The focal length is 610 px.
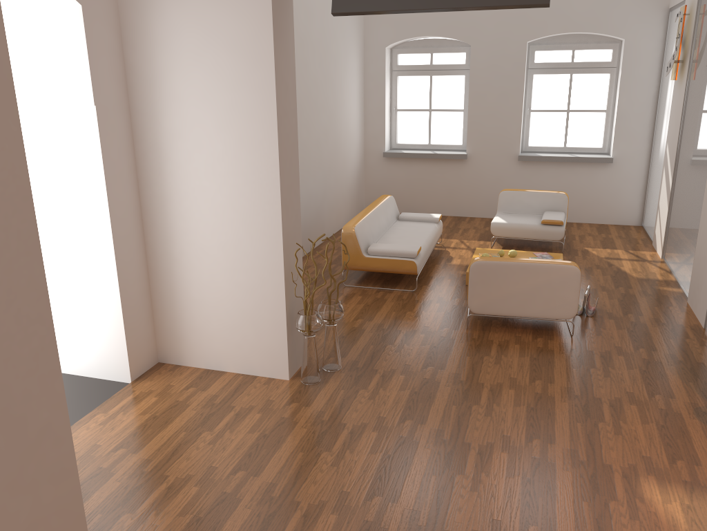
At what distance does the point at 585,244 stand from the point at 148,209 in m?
5.86

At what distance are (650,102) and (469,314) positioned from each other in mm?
5288

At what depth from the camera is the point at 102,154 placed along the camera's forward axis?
4071 mm

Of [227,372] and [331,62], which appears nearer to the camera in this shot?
[227,372]

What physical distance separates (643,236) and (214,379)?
656 cm

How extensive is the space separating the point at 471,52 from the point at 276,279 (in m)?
6.22

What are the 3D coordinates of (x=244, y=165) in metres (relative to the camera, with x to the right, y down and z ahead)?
(-0.74, -0.68, 4.17)

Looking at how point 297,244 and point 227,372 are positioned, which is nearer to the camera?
point 297,244

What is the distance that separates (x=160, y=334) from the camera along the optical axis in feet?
15.7

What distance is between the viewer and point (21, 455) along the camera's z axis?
2.16m

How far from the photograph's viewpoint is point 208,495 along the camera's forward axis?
3.30 m

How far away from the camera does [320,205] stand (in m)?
8.21

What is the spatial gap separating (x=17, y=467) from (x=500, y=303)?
3967mm

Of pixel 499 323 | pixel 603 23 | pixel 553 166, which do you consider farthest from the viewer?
pixel 553 166

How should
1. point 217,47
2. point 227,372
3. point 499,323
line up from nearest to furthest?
point 217,47 < point 227,372 < point 499,323

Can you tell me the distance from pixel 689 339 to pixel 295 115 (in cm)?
376

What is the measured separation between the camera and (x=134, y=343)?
456cm

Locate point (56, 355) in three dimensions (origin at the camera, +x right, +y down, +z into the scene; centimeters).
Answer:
(-111, 34, 229)

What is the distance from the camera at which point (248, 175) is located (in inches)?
165

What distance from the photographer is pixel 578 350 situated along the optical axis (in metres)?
5.00

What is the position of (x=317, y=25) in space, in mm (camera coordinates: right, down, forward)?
(-450, -2977, 7597)

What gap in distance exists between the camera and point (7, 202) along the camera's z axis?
203 cm
